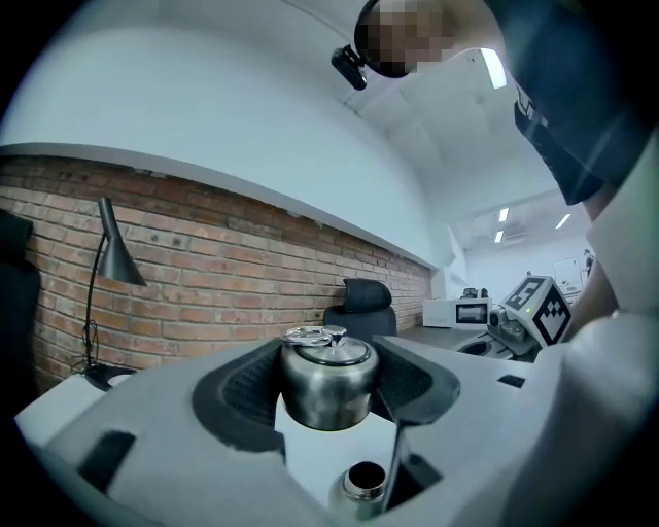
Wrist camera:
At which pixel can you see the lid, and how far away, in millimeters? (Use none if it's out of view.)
x=344, y=352, 77 mm
